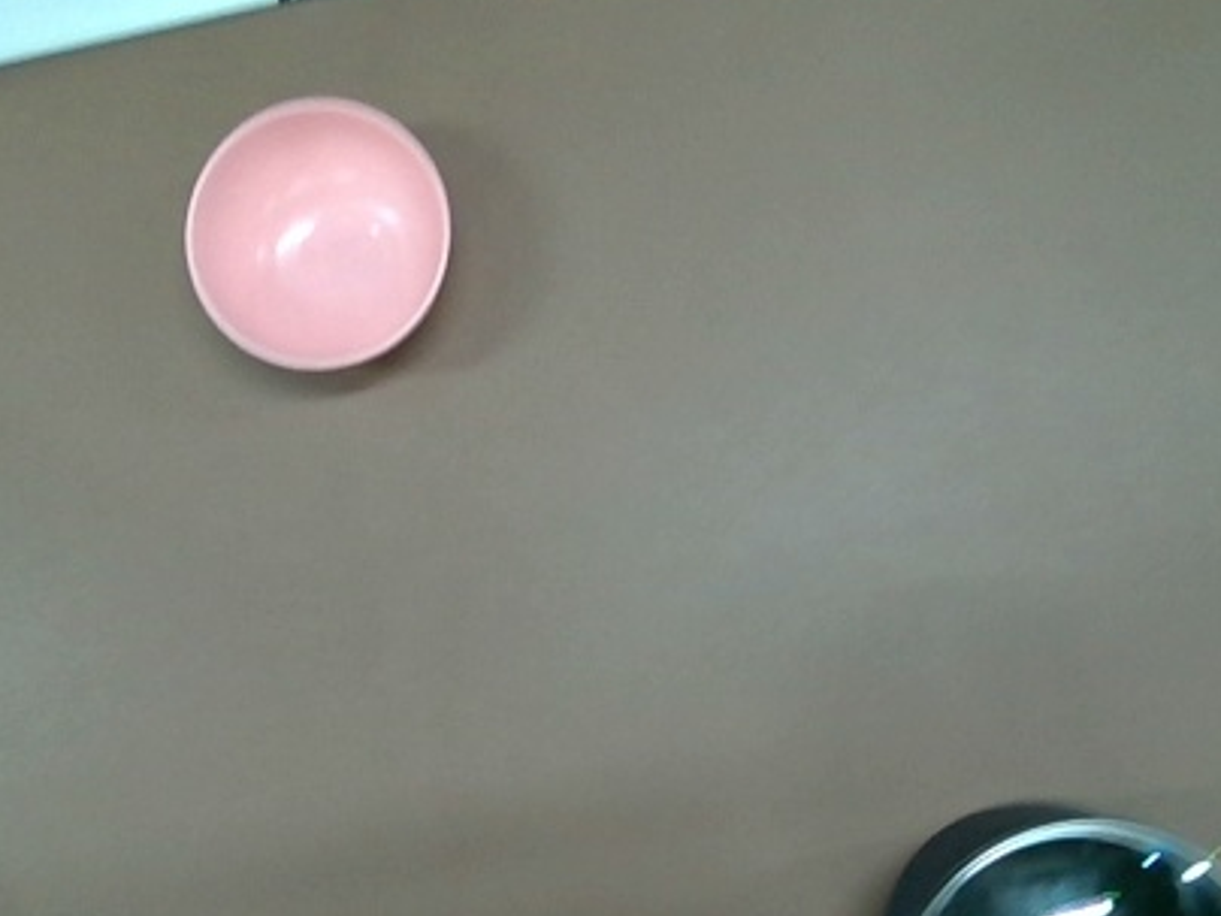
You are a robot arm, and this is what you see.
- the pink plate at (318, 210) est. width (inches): 5.5
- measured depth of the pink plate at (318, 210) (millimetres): 646
